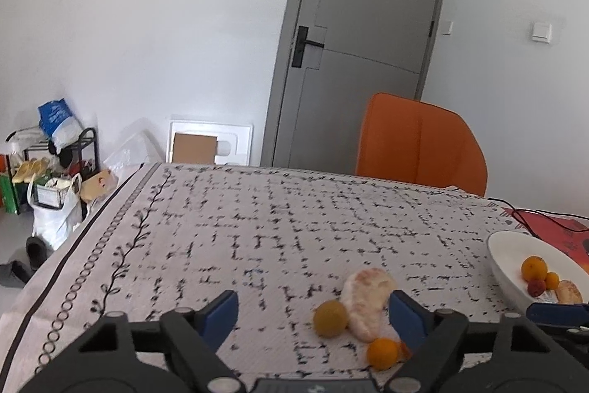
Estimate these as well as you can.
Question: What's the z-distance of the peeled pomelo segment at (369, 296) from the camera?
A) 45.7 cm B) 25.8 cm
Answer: B

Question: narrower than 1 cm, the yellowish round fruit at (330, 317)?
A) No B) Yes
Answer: A

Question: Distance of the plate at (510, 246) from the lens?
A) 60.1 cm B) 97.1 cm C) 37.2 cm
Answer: C

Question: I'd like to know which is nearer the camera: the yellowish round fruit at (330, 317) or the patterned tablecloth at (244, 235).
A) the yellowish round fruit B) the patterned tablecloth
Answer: A

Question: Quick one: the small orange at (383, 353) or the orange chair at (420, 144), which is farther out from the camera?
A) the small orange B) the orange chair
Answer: B

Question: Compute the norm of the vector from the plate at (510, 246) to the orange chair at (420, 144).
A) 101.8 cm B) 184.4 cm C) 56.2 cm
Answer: C

